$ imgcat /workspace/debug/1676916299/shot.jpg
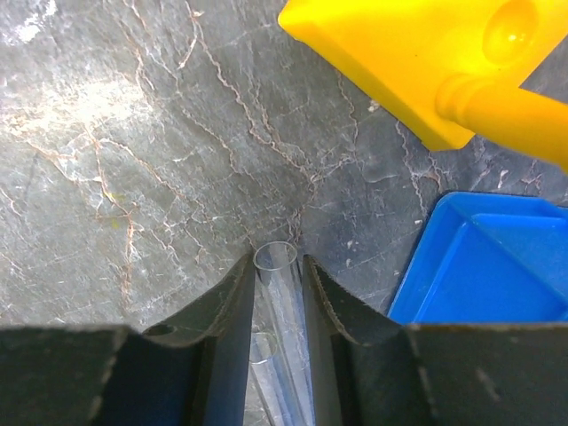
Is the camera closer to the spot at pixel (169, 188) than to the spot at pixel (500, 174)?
yes
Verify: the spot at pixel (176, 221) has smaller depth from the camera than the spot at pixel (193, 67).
no
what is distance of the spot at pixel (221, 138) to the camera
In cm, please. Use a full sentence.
The camera's distance to the spot at pixel (221, 138) comes out to 12.1 cm.
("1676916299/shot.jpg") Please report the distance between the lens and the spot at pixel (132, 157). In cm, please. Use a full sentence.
The spot at pixel (132, 157) appears at a camera distance of 11.9 cm.
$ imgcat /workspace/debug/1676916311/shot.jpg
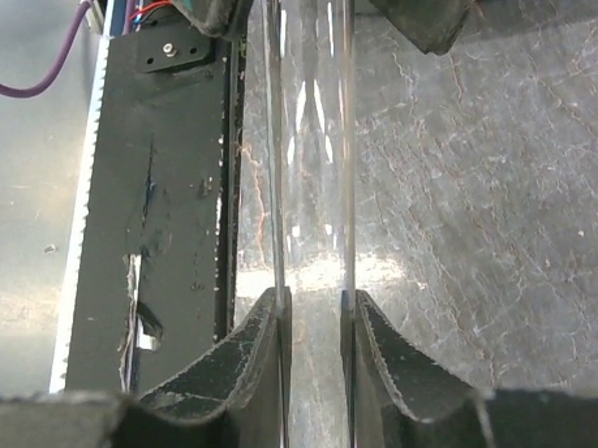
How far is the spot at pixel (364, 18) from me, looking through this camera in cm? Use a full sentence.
Judging by eye, the spot at pixel (364, 18) is 38.8 cm from the camera.
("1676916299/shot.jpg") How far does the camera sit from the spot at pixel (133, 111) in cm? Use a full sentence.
The spot at pixel (133, 111) is at a depth of 11.1 cm.
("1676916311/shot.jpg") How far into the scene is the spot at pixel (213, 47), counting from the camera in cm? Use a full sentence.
The distance from the camera to the spot at pixel (213, 47) is 42.2 cm.
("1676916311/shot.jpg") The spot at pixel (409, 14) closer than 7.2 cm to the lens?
no
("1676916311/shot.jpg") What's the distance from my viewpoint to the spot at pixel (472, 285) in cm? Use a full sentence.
The spot at pixel (472, 285) appears at a camera distance of 29.6 cm.
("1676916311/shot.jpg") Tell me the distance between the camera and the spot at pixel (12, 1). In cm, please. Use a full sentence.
Along the camera's viewing axis, the spot at pixel (12, 1) is 54.2 cm out.
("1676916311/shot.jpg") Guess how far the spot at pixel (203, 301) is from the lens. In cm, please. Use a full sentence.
From where the picture was taken, the spot at pixel (203, 301) is about 34.9 cm away.
